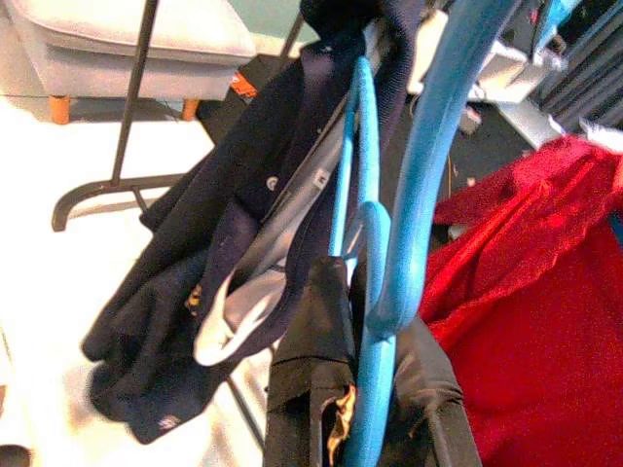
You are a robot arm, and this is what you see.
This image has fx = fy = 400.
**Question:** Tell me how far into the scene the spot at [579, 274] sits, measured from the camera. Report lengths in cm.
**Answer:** Roughly 30.4 cm

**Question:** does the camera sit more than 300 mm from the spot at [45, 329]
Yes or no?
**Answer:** Yes

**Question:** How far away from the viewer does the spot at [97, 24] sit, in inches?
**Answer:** Roughly 29.1 in

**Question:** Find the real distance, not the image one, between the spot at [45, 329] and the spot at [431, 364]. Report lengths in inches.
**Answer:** Roughly 33.1 in

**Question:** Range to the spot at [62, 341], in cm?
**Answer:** Roughly 71.2 cm

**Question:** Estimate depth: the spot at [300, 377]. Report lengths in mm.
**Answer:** Roughly 62 mm

